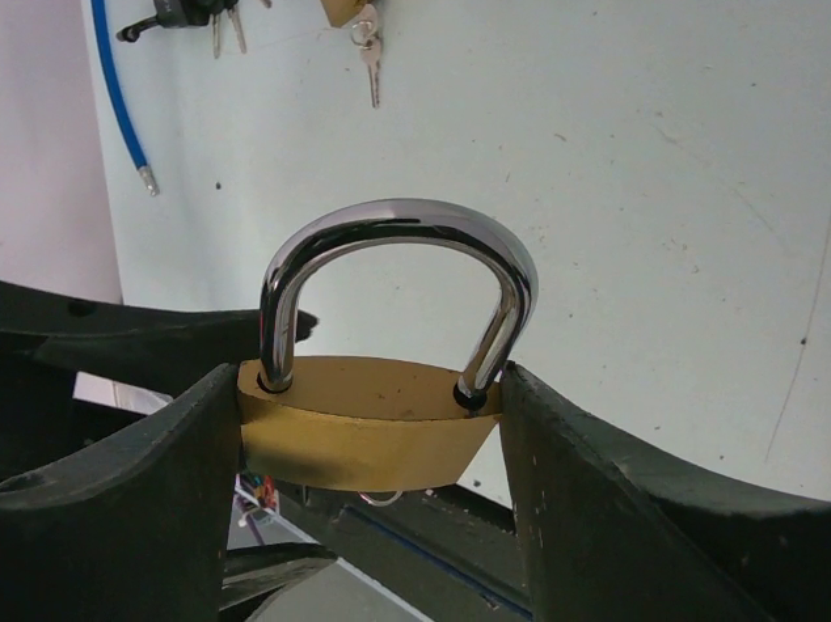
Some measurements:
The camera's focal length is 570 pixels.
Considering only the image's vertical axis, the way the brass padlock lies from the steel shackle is down.
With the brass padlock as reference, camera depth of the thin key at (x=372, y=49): farther.
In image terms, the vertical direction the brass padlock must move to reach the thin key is up.
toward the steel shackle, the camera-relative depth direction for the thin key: closer
